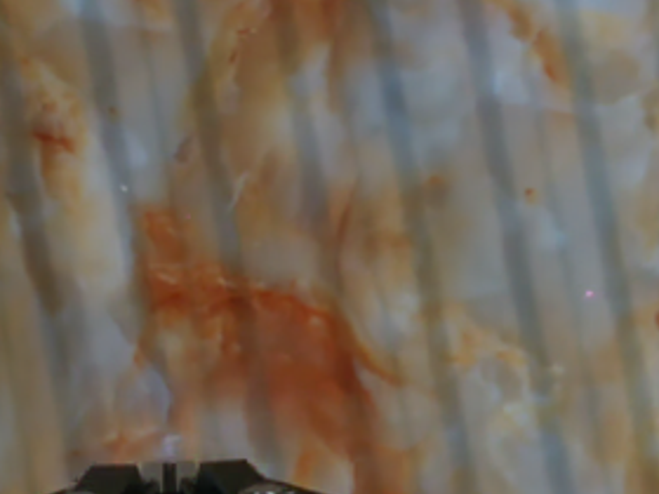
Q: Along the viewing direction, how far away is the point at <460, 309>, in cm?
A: 47.0 centimetres
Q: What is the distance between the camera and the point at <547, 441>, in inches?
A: 18.8 inches
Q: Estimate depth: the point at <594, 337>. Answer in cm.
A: 48.1 centimetres
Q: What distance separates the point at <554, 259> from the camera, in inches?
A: 18.8 inches
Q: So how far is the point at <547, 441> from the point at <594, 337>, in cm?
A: 4.9 centimetres
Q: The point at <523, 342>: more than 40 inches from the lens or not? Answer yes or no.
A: no
